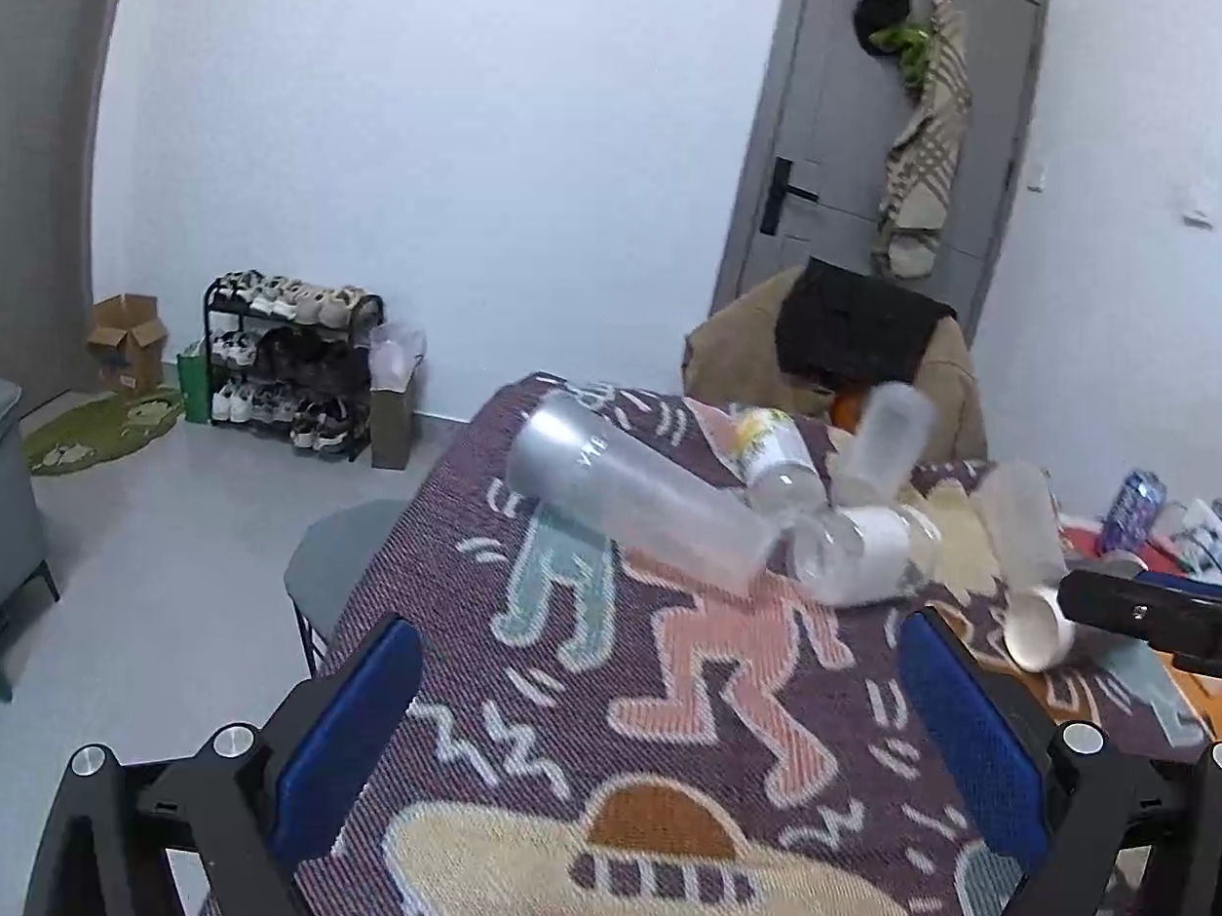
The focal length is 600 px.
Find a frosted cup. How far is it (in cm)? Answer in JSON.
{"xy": [572, 459], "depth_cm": 40.7}
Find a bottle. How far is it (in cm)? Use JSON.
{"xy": [773, 459], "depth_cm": 49.4}
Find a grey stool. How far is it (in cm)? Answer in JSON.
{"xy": [334, 552], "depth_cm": 80.6}
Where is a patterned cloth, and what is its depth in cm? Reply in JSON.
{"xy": [659, 832], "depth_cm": 23.2}
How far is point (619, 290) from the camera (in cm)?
180.3
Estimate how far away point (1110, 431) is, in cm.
113.0
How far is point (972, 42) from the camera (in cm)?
140.2
